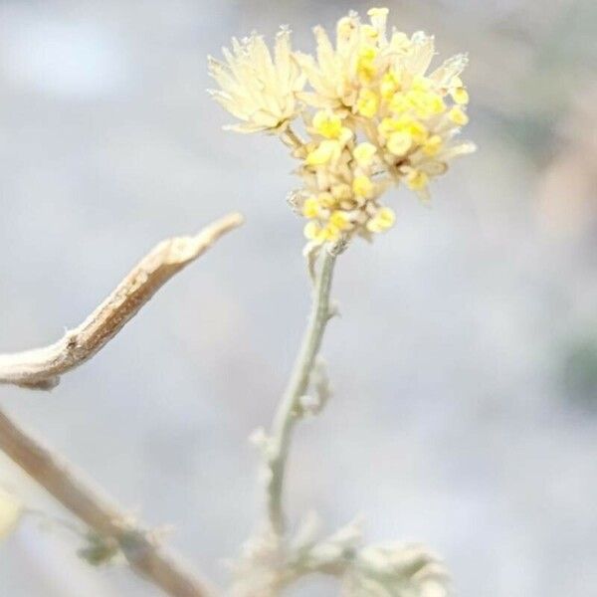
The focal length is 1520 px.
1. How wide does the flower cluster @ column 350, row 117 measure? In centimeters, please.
Approx. 2.0 centimeters
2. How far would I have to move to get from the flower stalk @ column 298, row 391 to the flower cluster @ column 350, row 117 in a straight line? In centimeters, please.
Approx. 2.7 centimeters
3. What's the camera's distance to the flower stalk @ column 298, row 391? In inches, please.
Approx. 4.9 inches
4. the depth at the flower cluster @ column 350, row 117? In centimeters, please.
Approx. 10.8 centimeters
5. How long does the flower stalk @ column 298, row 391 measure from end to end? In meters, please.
Approx. 0.024 meters
